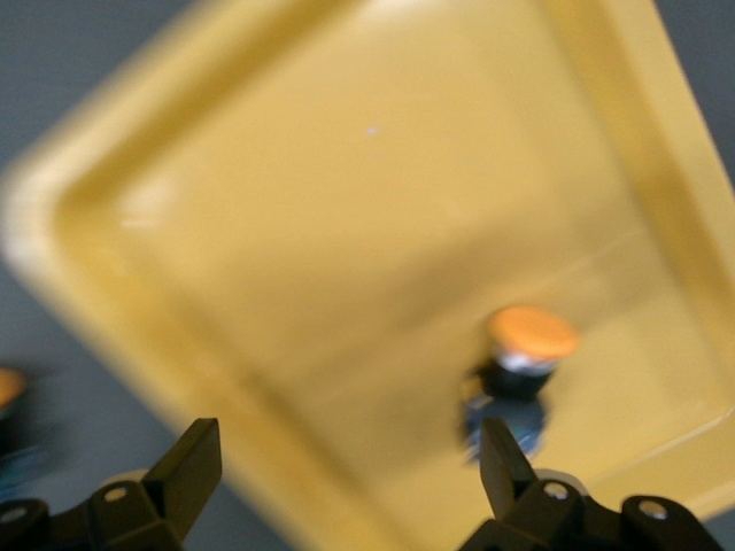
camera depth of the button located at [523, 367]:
204 mm
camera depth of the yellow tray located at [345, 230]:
215 mm
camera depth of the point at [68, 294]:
195 mm
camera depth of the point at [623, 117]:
192 mm
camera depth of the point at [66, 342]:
242 mm
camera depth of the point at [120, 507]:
100 mm
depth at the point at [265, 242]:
218 mm
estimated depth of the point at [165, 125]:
186 mm
